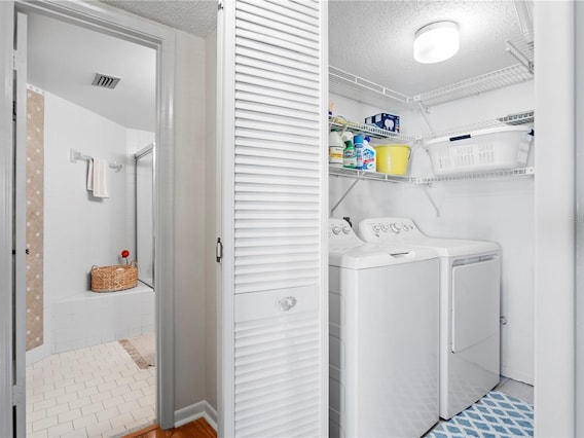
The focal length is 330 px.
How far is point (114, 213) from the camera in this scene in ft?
13.5

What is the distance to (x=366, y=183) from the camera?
9.43ft

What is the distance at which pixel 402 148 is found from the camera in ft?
8.33

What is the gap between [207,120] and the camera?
2041 mm

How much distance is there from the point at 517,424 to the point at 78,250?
4127 millimetres

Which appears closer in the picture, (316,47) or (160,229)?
(316,47)

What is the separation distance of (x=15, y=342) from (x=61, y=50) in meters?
2.02

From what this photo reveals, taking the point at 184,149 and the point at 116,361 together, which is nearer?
the point at 184,149

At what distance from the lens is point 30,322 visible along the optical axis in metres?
2.72

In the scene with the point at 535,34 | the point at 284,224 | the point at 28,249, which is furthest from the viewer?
the point at 28,249

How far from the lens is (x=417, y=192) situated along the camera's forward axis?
2.99 metres

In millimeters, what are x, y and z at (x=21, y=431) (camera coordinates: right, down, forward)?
(-1308, 1024, 1525)

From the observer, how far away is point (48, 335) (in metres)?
2.96

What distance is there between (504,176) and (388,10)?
1414 millimetres

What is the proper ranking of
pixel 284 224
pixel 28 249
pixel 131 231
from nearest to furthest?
pixel 284 224
pixel 28 249
pixel 131 231

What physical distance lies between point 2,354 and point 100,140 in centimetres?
310

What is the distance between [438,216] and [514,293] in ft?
2.61

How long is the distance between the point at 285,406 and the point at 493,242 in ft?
6.74

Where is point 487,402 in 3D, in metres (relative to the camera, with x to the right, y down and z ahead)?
(1.31, 1.23, 2.23)

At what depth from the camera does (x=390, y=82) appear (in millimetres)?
2596

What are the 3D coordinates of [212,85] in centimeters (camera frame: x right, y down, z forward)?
(-49, -81, 198)

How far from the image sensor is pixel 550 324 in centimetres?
26

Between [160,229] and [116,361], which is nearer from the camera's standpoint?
[160,229]
